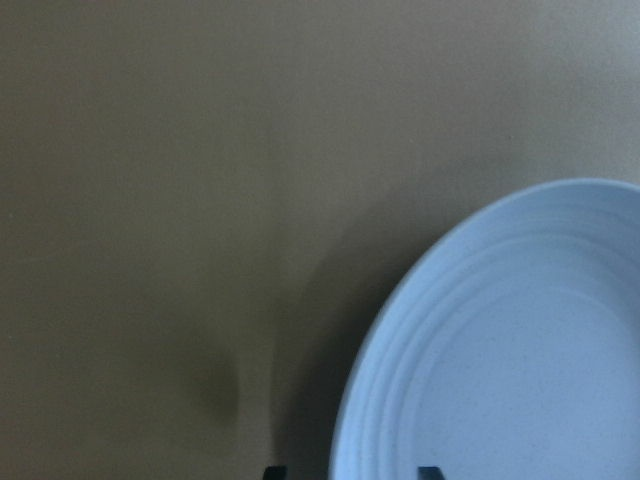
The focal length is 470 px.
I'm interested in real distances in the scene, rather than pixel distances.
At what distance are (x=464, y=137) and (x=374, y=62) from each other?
0.05 metres

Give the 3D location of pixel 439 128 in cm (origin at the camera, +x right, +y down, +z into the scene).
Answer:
(5.0, -4.8, 19.5)

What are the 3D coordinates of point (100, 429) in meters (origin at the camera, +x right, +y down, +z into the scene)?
(-0.074, 0.063, 0.156)

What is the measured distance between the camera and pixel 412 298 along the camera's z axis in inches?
6.80

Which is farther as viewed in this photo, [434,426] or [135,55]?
[434,426]

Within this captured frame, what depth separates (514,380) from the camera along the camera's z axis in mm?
201

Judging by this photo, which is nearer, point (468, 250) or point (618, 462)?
point (468, 250)

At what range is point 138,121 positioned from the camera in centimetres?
16.0

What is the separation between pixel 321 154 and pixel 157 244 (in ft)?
0.23

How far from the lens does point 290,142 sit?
0.579 feet

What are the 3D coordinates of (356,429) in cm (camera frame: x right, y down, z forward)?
(1.3, 6.6, 16.5)

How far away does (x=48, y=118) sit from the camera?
15.2 centimetres

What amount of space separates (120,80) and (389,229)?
11.2 centimetres

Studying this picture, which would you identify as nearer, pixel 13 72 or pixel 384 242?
pixel 13 72

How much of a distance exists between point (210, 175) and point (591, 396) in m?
0.20

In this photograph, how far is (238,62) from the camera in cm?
17.1

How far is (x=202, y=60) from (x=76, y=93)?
0.143 ft

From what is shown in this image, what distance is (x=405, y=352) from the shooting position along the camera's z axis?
0.585 feet

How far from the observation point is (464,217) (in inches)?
7.81

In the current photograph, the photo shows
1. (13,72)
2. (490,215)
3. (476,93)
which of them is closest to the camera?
(13,72)

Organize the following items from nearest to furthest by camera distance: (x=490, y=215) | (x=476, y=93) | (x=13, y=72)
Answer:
1. (x=13, y=72)
2. (x=490, y=215)
3. (x=476, y=93)

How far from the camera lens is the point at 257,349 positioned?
172 mm

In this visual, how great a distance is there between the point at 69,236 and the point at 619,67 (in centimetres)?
25.2
